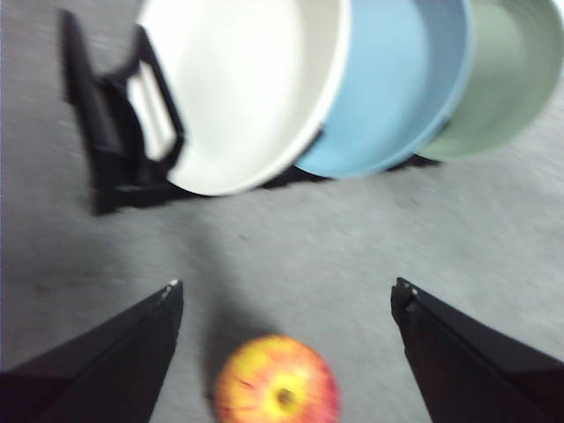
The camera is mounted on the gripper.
* **finger alignment to the red apple at pixel [278, 383]:** 0.6 cm to the left / 10.0 cm down
* **lateral correction for the white plate at pixel [256, 88]:** Left
* **three-part TCP move to the blue plate at pixel [397, 98]:** 9.3 cm to the right / 4.3 cm up / 24.5 cm forward
* **gripper-frame in-plane end effector move to the black plate rack at pixel [107, 132]:** 11.4 cm to the left / 3.0 cm up
* **forward TCP travel left to the pale green plate at pixel [502, 79]:** 34.1 cm
* **Cam-frame TCP up/down to face the white plate at pixel [256, 88]:** Up
